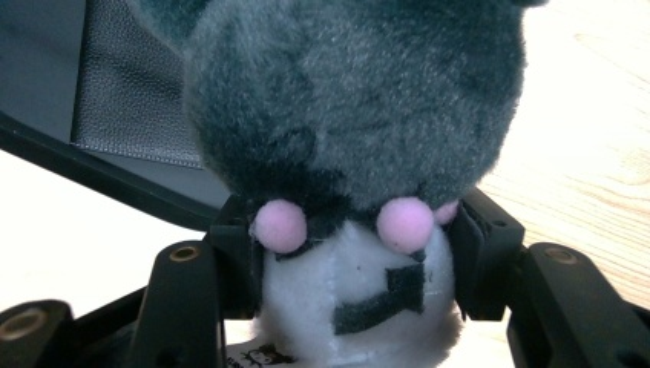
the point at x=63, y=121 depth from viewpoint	22.4 cm.
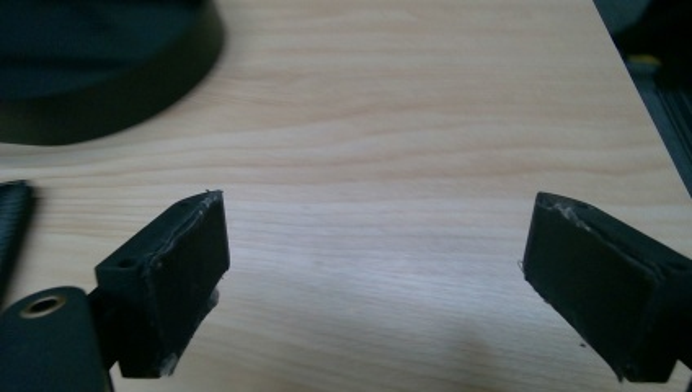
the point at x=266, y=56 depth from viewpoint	21.1 cm.
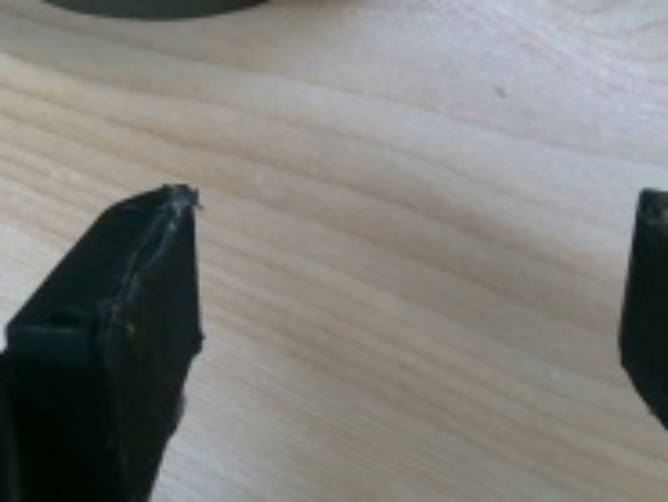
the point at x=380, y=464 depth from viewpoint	17.3 cm.
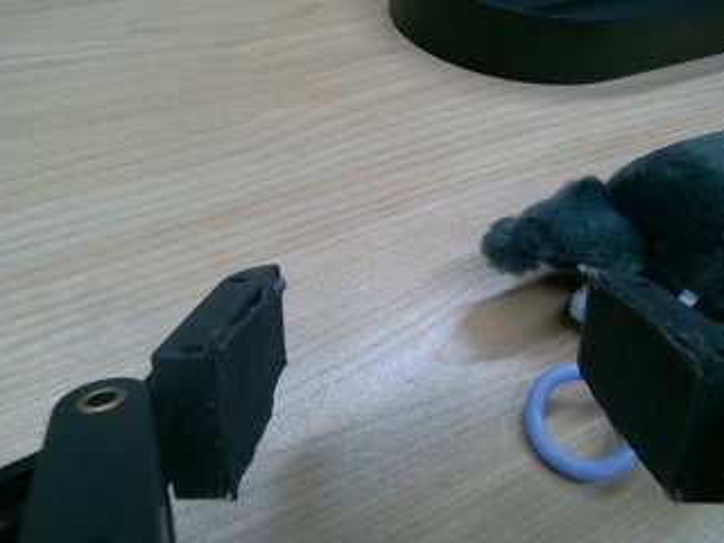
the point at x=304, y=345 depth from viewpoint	13.8 cm.
